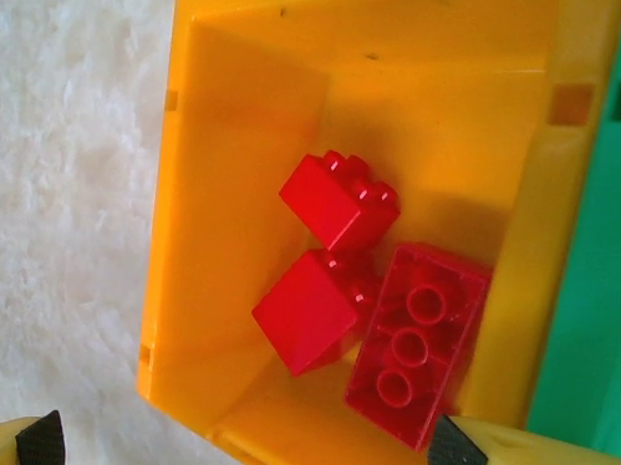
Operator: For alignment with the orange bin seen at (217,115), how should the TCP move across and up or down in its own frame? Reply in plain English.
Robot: The gripper is lined up with the orange bin seen at (217,115) once it moves 8 mm to the left and 43 mm up.
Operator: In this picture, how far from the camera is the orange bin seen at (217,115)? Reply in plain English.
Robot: The estimated depth of the orange bin seen at (217,115) from the camera is 166 mm.
